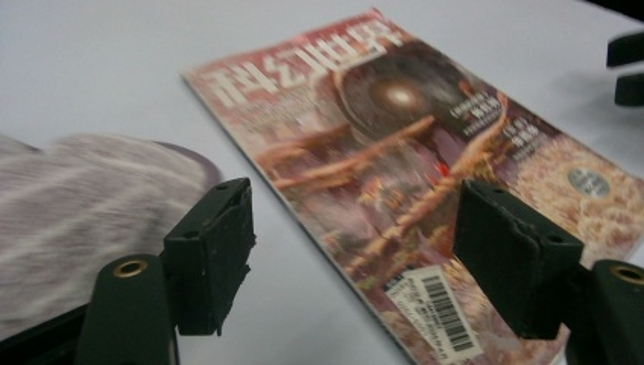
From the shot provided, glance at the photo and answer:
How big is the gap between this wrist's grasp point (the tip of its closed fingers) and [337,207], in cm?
6.7

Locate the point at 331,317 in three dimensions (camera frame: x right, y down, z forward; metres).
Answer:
(0.004, 0.059, 0.144)

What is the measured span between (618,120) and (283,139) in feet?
0.904

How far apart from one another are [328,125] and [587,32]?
372mm

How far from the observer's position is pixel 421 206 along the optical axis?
0.184 metres

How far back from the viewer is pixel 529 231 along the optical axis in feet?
0.232

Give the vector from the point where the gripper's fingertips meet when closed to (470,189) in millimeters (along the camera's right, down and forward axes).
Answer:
(33, -6, -20)

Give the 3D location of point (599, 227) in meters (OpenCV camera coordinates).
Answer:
(0.158, 0.025, 0.186)

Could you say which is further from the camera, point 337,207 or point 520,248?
point 337,207

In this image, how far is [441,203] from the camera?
0.611ft

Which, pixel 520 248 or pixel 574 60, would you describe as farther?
pixel 574 60

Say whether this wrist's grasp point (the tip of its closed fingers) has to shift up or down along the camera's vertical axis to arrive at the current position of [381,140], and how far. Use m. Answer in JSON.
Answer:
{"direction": "up", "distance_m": 0.035}

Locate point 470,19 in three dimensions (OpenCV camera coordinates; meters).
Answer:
(0.166, -0.184, 0.368)

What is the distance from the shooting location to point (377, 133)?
0.218 meters

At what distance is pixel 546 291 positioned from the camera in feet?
0.220

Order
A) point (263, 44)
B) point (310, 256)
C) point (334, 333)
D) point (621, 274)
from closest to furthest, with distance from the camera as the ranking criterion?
point (621, 274)
point (334, 333)
point (310, 256)
point (263, 44)

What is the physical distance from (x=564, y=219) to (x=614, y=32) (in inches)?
13.93

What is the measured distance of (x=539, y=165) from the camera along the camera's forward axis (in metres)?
0.212

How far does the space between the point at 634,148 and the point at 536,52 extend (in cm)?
13.8

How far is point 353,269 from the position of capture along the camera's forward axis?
15.8 cm

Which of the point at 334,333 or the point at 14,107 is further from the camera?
the point at 14,107

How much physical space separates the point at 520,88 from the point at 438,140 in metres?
0.127

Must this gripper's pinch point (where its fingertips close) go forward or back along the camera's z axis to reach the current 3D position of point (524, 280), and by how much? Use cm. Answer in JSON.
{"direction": "back", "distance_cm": 4.3}

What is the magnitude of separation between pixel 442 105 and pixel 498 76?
9.5 cm

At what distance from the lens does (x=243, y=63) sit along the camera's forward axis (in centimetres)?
25.8

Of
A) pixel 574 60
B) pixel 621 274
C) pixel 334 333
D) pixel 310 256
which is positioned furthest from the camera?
pixel 574 60

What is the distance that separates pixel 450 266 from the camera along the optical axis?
0.165m
